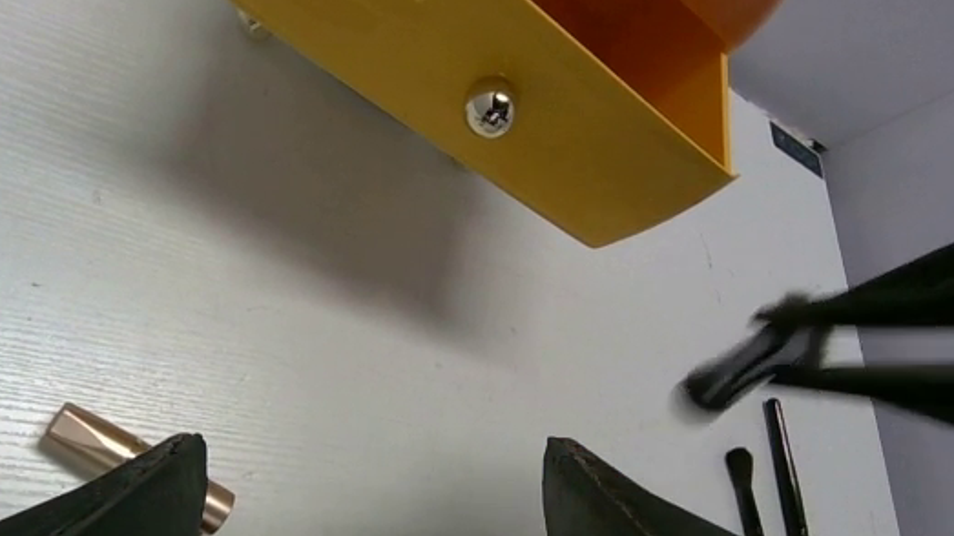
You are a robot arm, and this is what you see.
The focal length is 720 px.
Input: Would the hand remain short of the yellow drawer at (x=400, y=10) following a 38 cm forward move along its axis? True or false?
Output: False.
Input: Where does the yellow drawer at (x=400, y=10) sit laterally compared with the fingertips? (Unit: cm)
Output: Right 0.5 cm.
